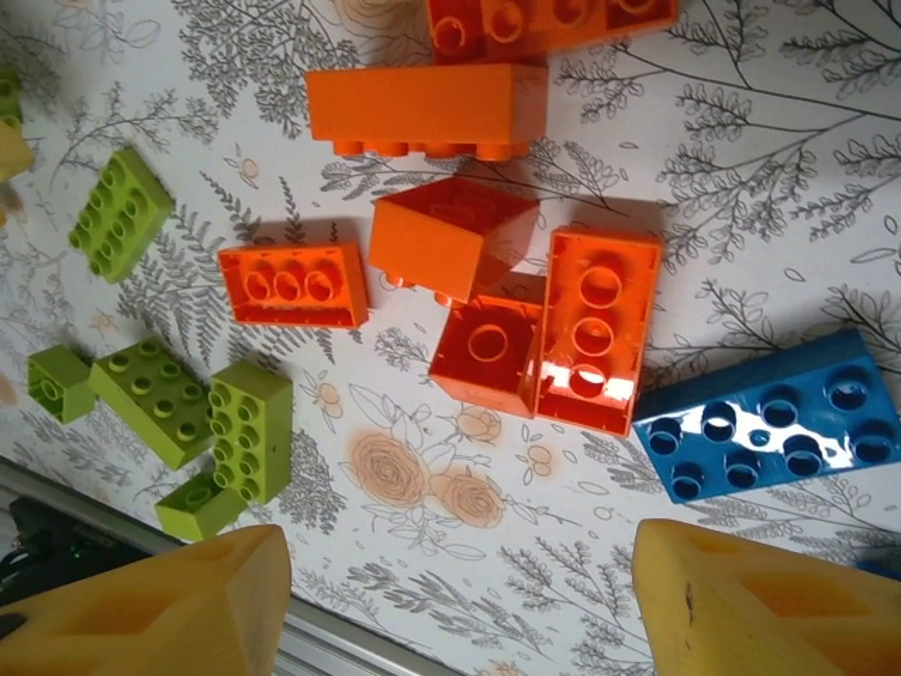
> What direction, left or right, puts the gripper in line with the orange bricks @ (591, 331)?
right
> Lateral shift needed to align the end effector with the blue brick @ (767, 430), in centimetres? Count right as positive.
9
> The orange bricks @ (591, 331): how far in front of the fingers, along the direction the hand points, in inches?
4
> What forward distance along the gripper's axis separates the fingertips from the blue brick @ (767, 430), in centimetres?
6
